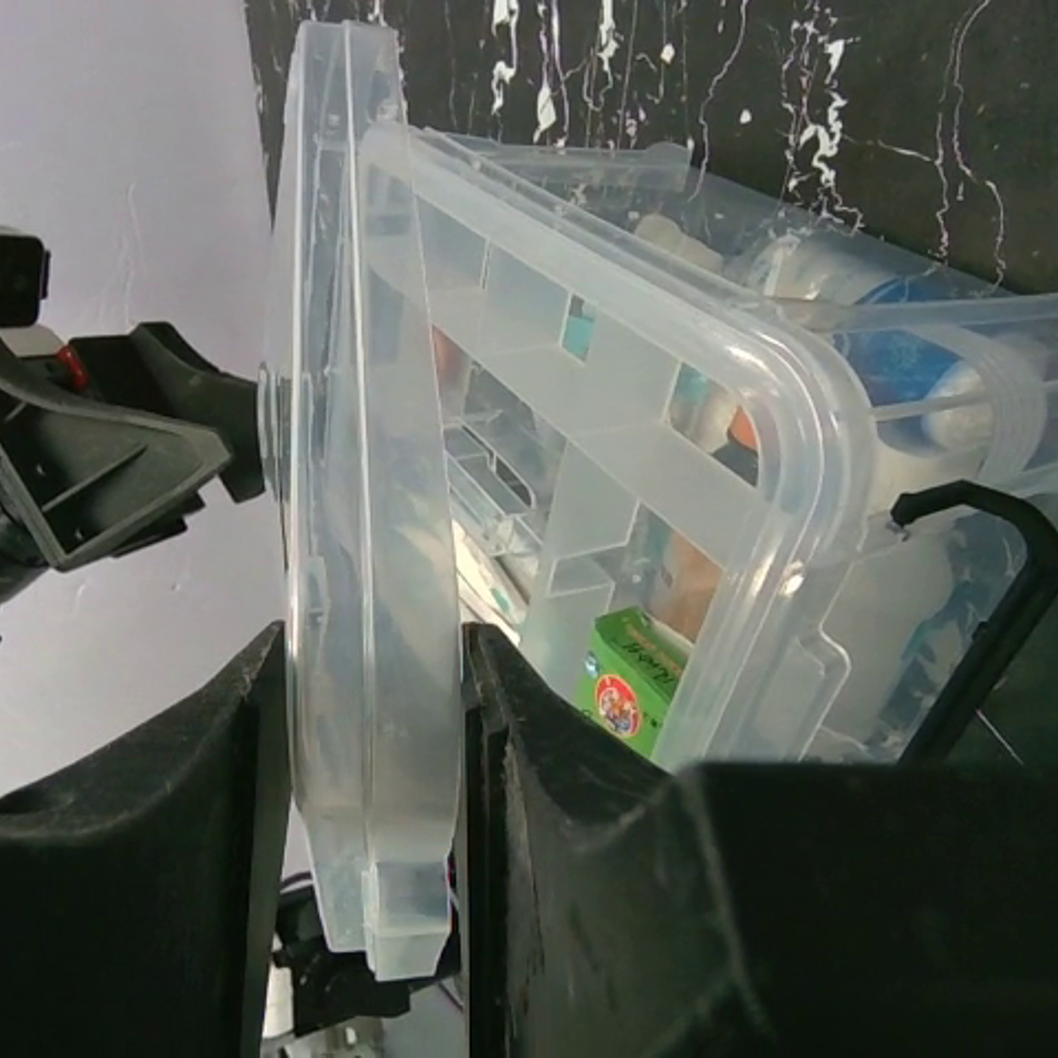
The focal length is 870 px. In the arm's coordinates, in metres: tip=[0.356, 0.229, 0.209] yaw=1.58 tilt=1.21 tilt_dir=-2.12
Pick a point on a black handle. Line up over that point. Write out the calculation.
Black handle: pixel (1001, 638)
Where the gripper would land: (1047, 496)
Gap right in the image ≈ 0.031 m (as if seen from straight overhead; perspective puts the point's pixel left of the landing spot)
Gap up in the image ≈ -0.013 m
Image right, in the arm's axes = (cos(yaw), sin(yaw)) = (cos(1.58), sin(1.58)) = (-0.009, 1.000)
Image up, in the arm's axes = (-sin(yaw), cos(yaw)) = (-1.000, -0.009)
Move = gap right × image right + gap up × image up = 0.031 × (-0.009, 1.000) + (-0.013) × (-1.000, -0.009) = (0.013, 0.031) m
New position = tip + move = (0.356, 0.229) + (0.013, 0.031) = (0.369, 0.260) m
Distance to move = √(0.013² + 0.031²) = 0.034 m
Lined up already (within 0.02 m)? 0.034 ≥ 0.02, so no
